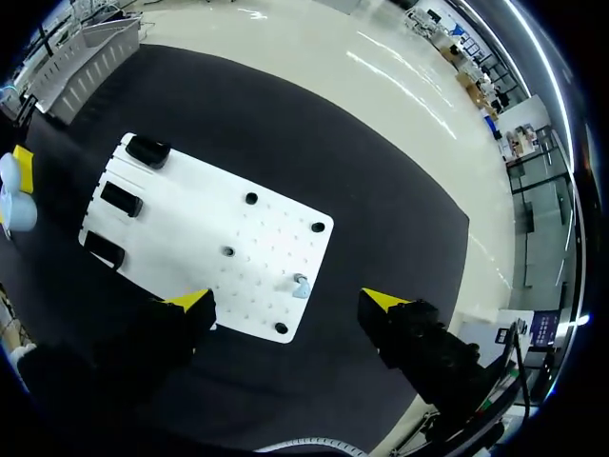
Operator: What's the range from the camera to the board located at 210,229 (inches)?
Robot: About 7.8 in.
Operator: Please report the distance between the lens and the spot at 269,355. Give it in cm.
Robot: About 19.6 cm.
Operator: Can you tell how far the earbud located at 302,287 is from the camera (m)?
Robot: About 0.188 m.
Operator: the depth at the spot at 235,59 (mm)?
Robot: About 240 mm.
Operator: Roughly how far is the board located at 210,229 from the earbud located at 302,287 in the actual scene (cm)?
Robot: About 10.9 cm.
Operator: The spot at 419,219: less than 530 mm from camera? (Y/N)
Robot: Y.
